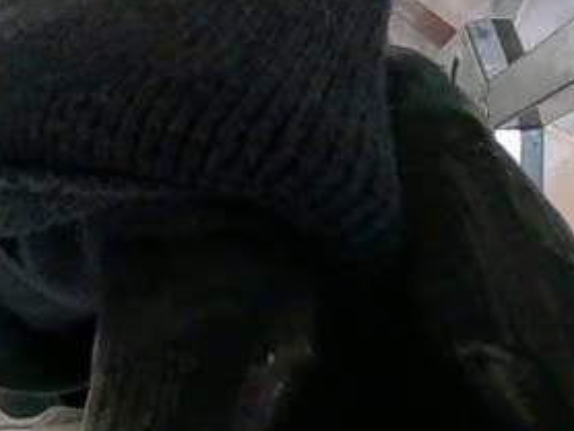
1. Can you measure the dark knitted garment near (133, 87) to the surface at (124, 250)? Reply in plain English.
As the crow flies, the dark knitted garment near (133, 87) to the surface at (124, 250) is 1.2 centimeters.
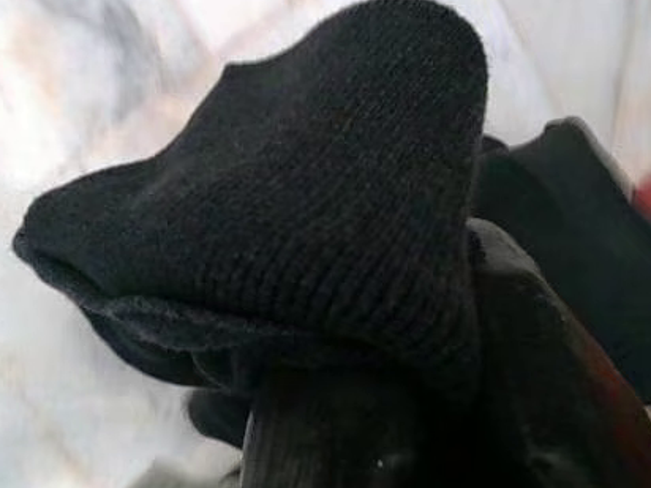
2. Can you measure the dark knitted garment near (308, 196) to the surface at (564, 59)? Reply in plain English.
As the crow flies, the dark knitted garment near (308, 196) to the surface at (564, 59) is 76.8 centimeters.
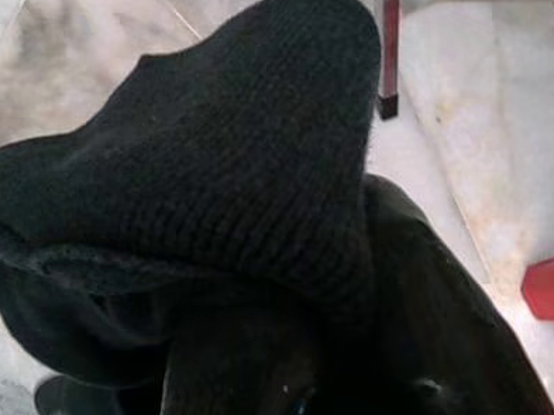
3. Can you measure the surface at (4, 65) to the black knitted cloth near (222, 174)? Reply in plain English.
As the crow flies, the surface at (4, 65) to the black knitted cloth near (222, 174) is 78.0 centimeters.
